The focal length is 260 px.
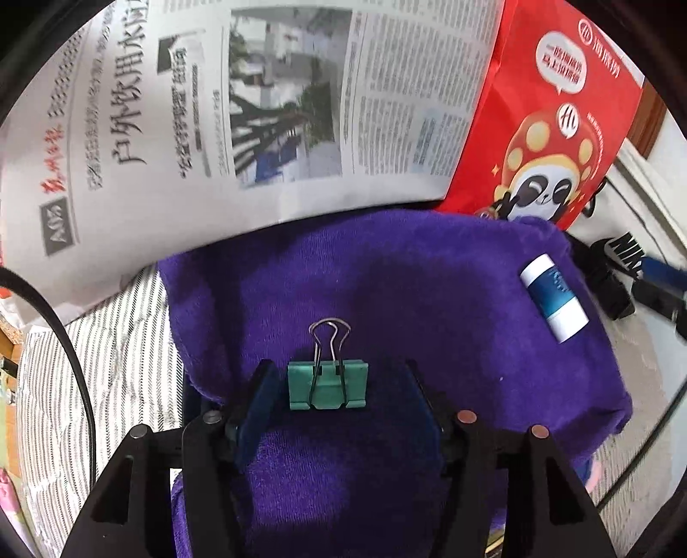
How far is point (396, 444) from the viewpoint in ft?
0.419

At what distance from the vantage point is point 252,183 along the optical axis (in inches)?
4.68

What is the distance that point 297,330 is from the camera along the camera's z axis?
0.519 feet

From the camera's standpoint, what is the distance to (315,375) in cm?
12.7

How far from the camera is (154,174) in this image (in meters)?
0.082

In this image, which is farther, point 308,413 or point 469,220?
point 469,220

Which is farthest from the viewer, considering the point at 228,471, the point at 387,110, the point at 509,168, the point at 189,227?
the point at 509,168

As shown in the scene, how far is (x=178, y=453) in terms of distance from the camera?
0.061 meters

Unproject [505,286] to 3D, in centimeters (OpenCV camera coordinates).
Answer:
(14.6, -1.0, 19.8)

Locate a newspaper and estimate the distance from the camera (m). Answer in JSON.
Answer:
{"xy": [214, 128], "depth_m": 0.096}

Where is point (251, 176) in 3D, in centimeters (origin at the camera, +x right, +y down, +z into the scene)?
(-4.3, -6.1, 11.7)

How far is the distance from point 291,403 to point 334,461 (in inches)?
1.54

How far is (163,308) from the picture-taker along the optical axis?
16.3 centimetres

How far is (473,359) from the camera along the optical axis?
16.0 centimetres

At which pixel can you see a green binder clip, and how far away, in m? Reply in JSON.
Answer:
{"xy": [327, 383], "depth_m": 0.128}

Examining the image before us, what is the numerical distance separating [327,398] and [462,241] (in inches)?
6.34

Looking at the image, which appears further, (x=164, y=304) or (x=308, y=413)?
(x=164, y=304)

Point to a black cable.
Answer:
(65, 335)

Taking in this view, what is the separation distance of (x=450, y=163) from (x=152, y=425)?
26.9 cm

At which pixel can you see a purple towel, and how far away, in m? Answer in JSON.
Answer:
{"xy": [386, 292], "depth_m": 0.179}

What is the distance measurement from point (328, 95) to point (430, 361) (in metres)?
0.168
